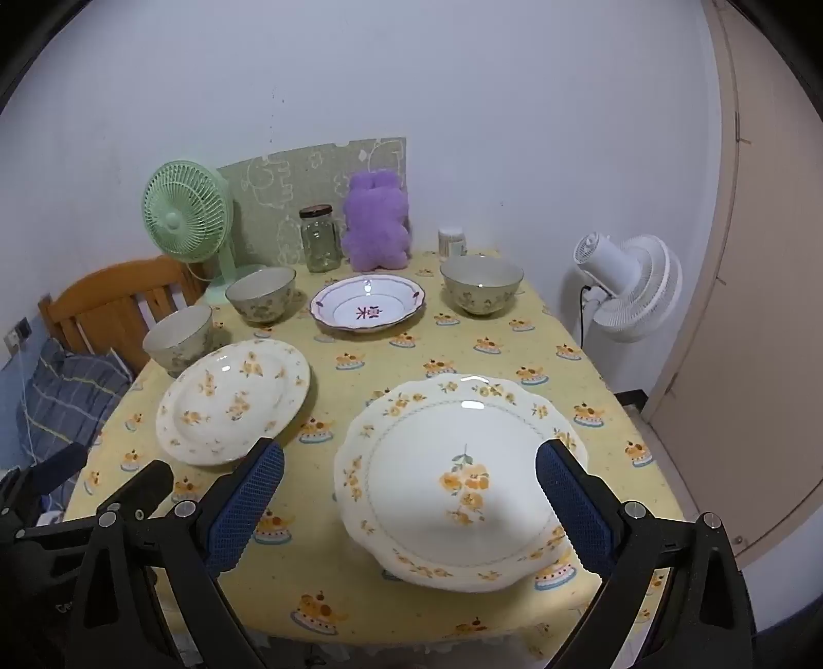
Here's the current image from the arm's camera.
For the bowl at column 489, row 288, the width is 10.5 centimetres.
The depth of the bowl at column 489, row 288 is 41.8 centimetres.
The white plate at column 438, row 489 lies at roughly 25.5 centimetres from the camera.
The white fan appears at a camera distance of 58.1 centimetres.
